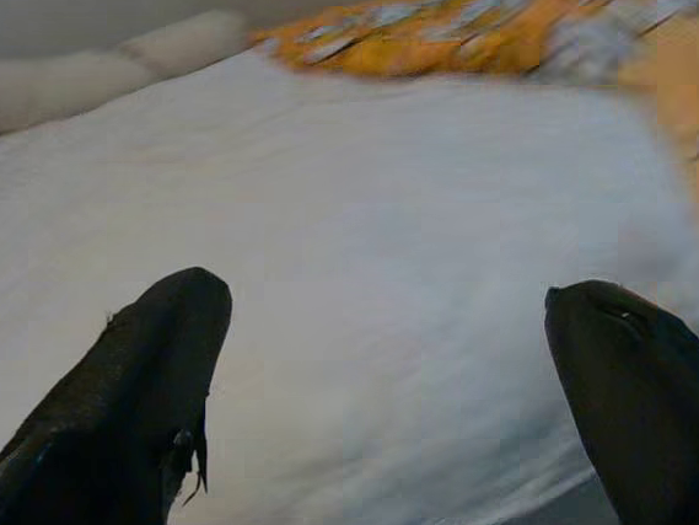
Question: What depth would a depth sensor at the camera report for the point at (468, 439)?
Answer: 331 millimeters

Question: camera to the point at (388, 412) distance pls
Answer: 339 millimeters

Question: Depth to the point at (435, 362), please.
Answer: 357 millimeters

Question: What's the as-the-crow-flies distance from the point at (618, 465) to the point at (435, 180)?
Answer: 473 millimeters

